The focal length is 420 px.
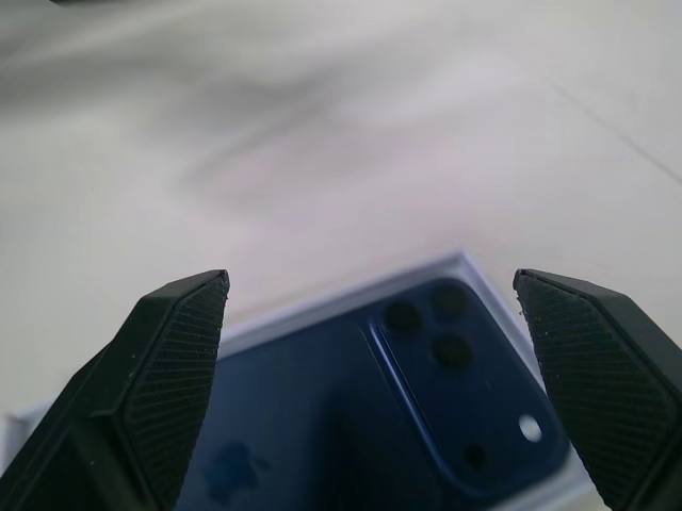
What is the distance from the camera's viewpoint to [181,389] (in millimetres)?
72

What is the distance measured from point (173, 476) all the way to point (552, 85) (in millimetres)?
305

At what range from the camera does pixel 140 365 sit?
0.06m

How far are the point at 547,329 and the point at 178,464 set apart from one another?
7.5 centimetres

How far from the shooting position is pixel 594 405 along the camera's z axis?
71 millimetres

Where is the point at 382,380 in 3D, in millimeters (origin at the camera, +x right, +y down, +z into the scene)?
(17, 45, 151)

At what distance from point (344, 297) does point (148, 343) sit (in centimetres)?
11.7

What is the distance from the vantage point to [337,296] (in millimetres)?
178

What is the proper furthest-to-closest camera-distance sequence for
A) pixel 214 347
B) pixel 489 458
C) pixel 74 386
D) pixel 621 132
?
pixel 621 132 > pixel 489 458 > pixel 214 347 > pixel 74 386

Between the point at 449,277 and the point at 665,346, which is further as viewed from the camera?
the point at 449,277

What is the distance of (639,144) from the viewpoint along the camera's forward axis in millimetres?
235

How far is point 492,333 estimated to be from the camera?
160 mm

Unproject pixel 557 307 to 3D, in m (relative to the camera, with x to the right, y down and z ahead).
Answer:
(0.044, 0.010, 0.083)

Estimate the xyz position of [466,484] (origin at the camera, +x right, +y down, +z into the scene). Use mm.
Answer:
(41, 72, 130)

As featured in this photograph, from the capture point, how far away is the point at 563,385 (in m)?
0.08

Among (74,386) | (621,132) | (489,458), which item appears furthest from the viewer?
(621,132)

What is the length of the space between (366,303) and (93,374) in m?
0.12

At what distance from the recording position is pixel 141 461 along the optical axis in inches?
2.35

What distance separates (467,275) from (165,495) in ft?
0.47

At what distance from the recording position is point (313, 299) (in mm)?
177

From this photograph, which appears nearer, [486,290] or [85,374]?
[85,374]

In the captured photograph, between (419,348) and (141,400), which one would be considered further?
(419,348)
